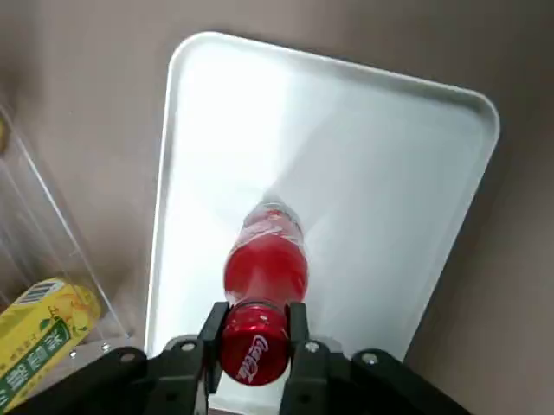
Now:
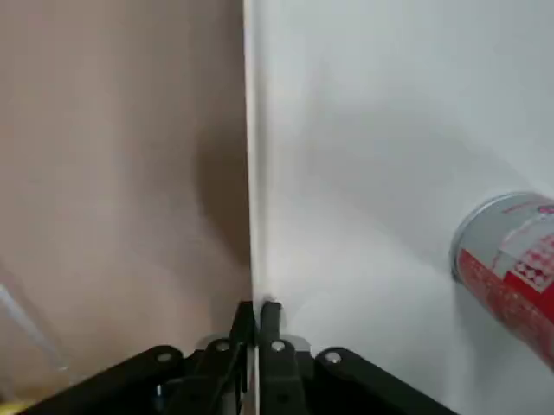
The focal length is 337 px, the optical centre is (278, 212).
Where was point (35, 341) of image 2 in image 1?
[84, 248]
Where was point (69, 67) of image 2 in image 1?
[127, 100]
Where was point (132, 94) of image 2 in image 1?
[157, 116]
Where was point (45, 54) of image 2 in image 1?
[116, 93]
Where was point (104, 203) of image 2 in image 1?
[135, 171]
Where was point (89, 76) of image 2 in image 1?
[136, 105]
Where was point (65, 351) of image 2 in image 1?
[100, 255]
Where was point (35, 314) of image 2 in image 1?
[87, 230]
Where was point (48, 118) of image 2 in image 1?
[112, 124]
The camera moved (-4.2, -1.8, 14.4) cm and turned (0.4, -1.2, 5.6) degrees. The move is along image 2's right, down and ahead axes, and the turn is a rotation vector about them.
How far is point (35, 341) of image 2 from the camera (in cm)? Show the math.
Same point in image 1: (84, 248)
Lens distortion: small
Without the rotation = (84, 248) rotated by (-0.4, 1.2, -5.6) degrees = (98, 268)
Shift in y = 268 - 341 = -73 px
Pixels from centre = 268 - 212 = 56 px
Depth = (focal length * move down - pixels from centre * move ahead) / shift = (337 * (-1.8) - 56 * 14.4) / (-73) = (-606.6 - 806.4) / (-73) = -1413 / (-73) = 19.4 cm
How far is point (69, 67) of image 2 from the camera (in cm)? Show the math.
Same point in image 1: (127, 100)
Lens distortion: small
Without the rotation = (127, 100) rotated by (-0.4, 1.2, -5.6) degrees = (126, 118)
Shift in x = 126 - 69 = 57 px
Pixels from centre = 126 - 278 = -152 px
Depth = (focal length * move right - pixels from centre * move ahead) / shift = (337 * (-4.2) - (-152) * 14.4) / 57 = (-1415.4 - (-2188.8)) / 57 = 773.4 / 57 = 13.6 cm
